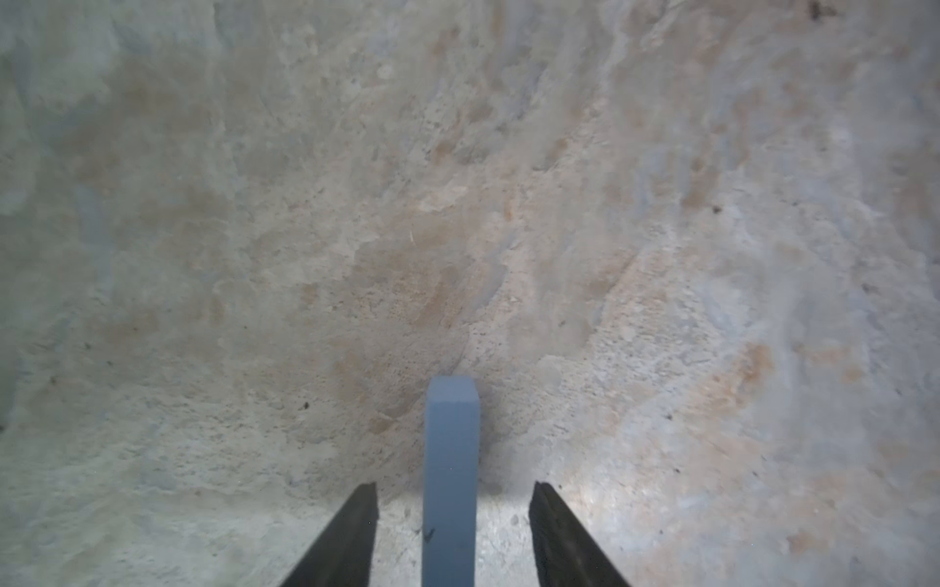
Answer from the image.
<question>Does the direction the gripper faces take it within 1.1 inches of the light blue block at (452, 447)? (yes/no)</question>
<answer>yes</answer>
